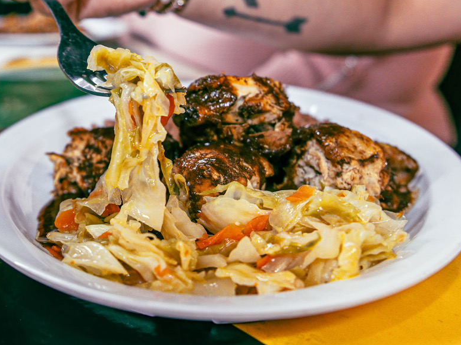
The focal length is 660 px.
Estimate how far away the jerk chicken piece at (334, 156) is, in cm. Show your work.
Opposite edges: (292, 152), (385, 165)
Real span ≈ 4.8 cm
Span in pixels = √((385 − 292)² + (165 − 152)²) = 94 px
Depth = focal length × real span ÷ span in pixels = 660 × 4.8 ÷ 94 = 33.7 cm
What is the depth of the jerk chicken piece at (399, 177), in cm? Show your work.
Opposite edges: (395, 146), (399, 212)
Real span ≈ 3.6 cm
Span in pixels = √((399 − 395)² + (212 − 146)²) = 66 px
Depth = focal length × real span ÷ span in pixels = 660 × 3.6 ÷ 66 = 36.0 cm
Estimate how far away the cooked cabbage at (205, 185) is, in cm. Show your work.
Opposite edges: (48, 154), (404, 224)
Real span ≈ 16.7 cm
Span in pixels = √((404 − 48)² + (224 − 154)²) = 363 px
Depth = focal length × real span ÷ span in pixels = 660 × 16.7 ÷ 363 = 30.4 cm
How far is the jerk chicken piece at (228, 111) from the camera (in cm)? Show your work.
Opposite edges: (173, 116), (292, 131)
Real span ≈ 6.4 cm
Span in pixels = √((292 − 173)² + (131 − 116)²) = 120 px
Depth = focal length × real span ÷ span in pixels = 660 × 6.4 ÷ 120 = 35.2 cm
